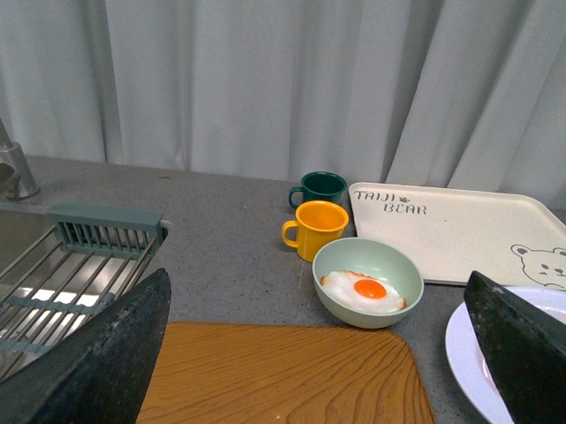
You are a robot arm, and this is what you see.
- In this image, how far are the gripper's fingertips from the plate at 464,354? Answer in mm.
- 347 mm
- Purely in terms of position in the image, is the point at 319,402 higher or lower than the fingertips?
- lower
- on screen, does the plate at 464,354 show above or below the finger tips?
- below
